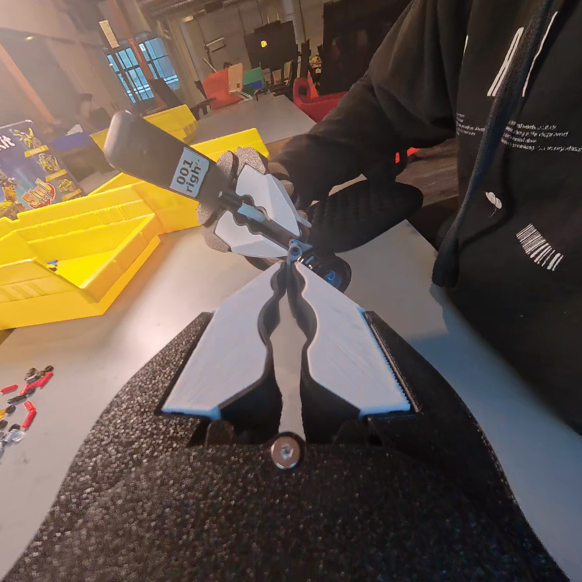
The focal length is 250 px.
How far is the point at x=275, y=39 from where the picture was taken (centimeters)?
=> about 395.6 cm
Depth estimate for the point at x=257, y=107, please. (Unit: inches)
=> about 48.6 in
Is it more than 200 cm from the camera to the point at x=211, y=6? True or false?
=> true
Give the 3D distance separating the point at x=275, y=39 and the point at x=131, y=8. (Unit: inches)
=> about 95.8 in
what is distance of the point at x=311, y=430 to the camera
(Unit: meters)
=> about 0.178 m
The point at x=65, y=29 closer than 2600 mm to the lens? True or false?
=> false
